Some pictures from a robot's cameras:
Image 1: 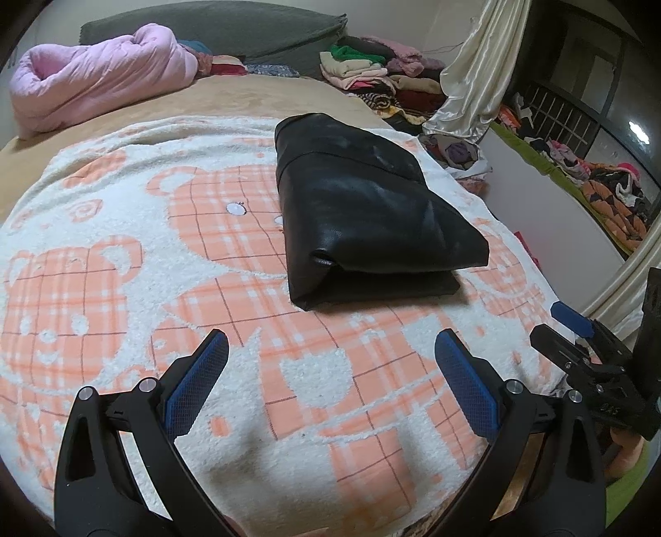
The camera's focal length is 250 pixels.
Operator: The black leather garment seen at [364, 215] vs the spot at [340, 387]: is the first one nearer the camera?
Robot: no
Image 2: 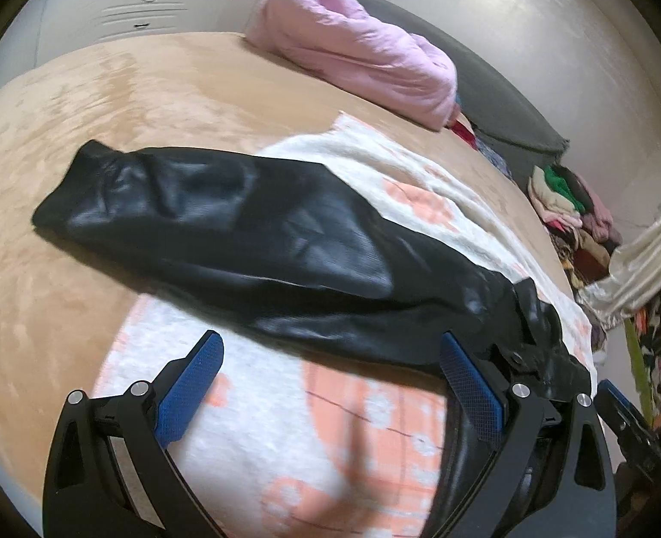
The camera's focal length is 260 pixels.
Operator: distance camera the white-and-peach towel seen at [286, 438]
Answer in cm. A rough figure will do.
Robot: Somewhere near 12 cm.
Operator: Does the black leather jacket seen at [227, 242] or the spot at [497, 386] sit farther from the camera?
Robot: The black leather jacket seen at [227, 242] is further.
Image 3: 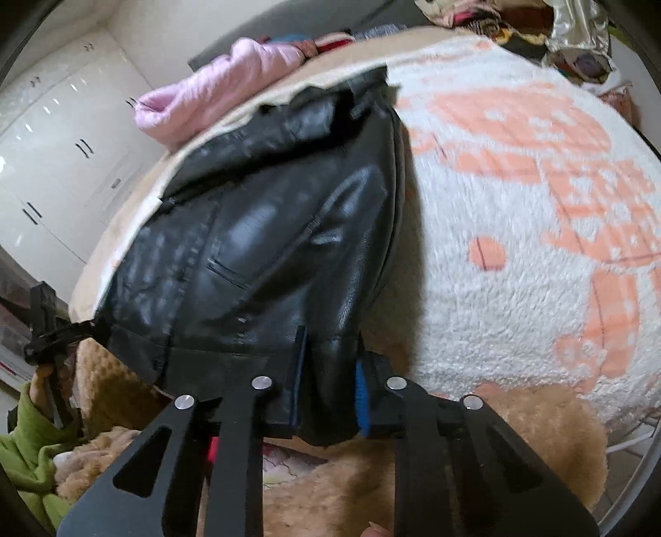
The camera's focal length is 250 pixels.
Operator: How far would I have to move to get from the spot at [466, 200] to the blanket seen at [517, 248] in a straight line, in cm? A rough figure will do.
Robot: Estimated: 5 cm.
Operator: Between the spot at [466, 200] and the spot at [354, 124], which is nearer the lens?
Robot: The spot at [466, 200].
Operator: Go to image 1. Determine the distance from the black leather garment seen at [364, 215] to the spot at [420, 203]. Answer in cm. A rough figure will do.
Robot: Around 7 cm.
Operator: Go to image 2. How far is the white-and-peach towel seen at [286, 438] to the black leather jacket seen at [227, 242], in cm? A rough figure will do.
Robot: ~12 cm
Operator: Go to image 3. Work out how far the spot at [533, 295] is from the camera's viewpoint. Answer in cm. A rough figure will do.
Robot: Somewhere near 11 cm.
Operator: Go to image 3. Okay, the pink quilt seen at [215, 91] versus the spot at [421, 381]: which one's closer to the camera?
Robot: The spot at [421, 381] is nearer the lens.
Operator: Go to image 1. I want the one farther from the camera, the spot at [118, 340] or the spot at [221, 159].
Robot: The spot at [221, 159] is more distant.
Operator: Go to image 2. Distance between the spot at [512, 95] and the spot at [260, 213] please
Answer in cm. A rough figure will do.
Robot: 214 cm or so.
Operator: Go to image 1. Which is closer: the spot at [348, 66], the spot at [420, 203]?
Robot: The nearer one is the spot at [420, 203].
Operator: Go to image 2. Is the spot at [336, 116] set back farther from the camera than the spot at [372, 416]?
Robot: yes
